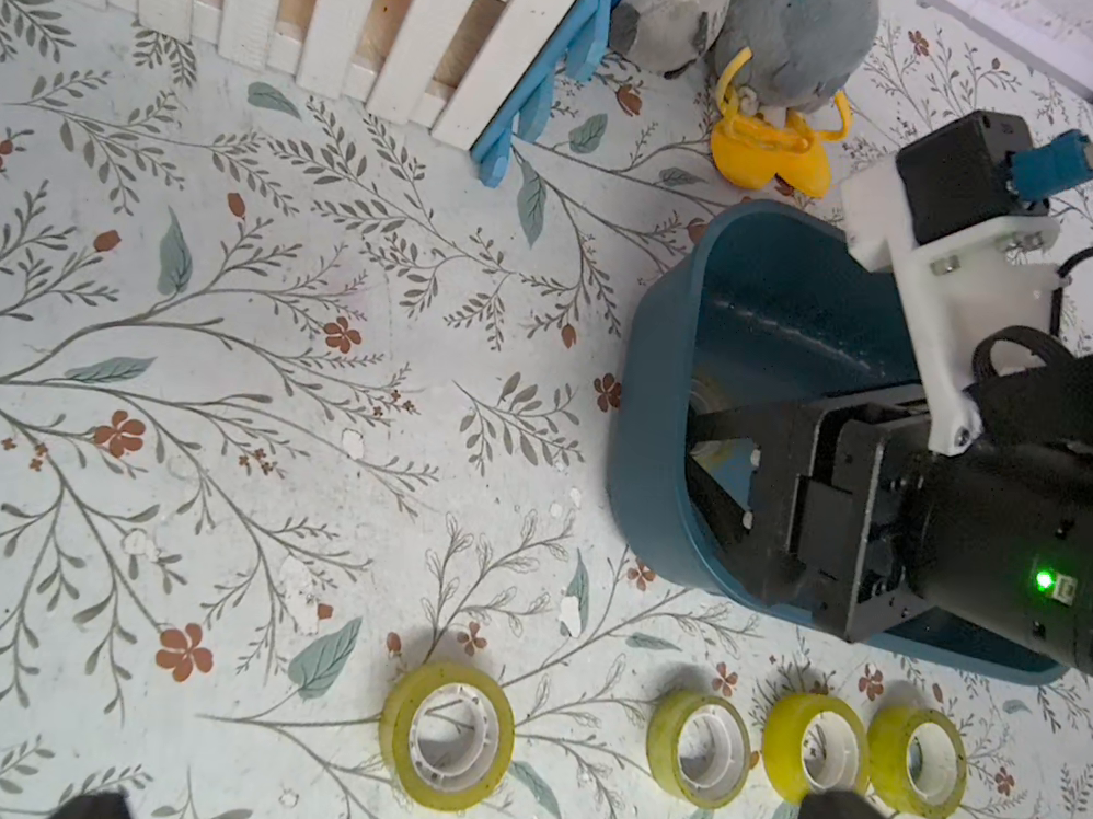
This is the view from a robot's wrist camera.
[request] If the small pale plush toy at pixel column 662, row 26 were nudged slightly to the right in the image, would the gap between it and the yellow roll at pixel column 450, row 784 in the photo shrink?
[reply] No
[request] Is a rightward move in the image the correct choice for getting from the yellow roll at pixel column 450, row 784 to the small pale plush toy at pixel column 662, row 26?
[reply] Yes
